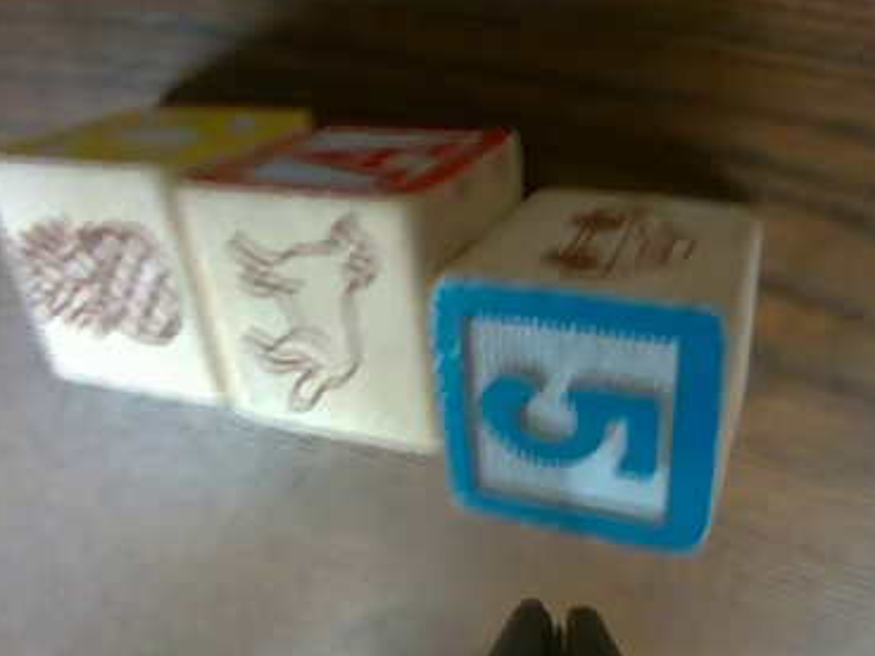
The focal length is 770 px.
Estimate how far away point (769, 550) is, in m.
0.118
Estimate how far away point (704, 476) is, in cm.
7.7
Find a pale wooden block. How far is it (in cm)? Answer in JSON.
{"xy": [74, 184], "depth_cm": 8.7}
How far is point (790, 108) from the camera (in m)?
0.087
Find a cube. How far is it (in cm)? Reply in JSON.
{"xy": [593, 305], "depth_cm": 7.2}
